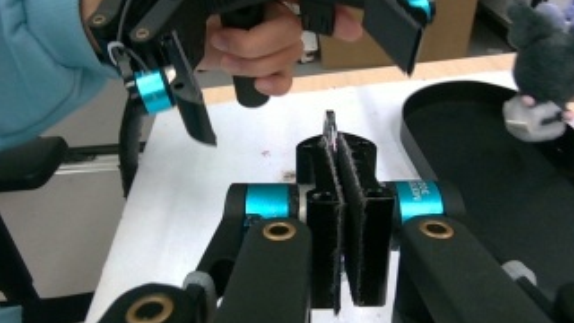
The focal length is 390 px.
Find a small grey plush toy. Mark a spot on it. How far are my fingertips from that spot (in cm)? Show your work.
Where the fingertips would meet: at (323, 176), depth ≈ 11.2 cm
Small grey plush toy: at (562, 47), depth ≈ 31.2 cm
Ahead = object depth − fingertip depth = 31.2 − 11.2 = 20.0 cm
Right of the fingertips ≈ 20.8 cm
Down from the fingertips ≈ -9.2 cm
Straight-line distance = √(ahead² + right² + down²) = √(20.0² + 20.8² + (-9.2)²) = 30.3 cm
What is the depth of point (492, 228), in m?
0.331
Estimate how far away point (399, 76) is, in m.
0.582
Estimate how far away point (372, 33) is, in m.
0.180
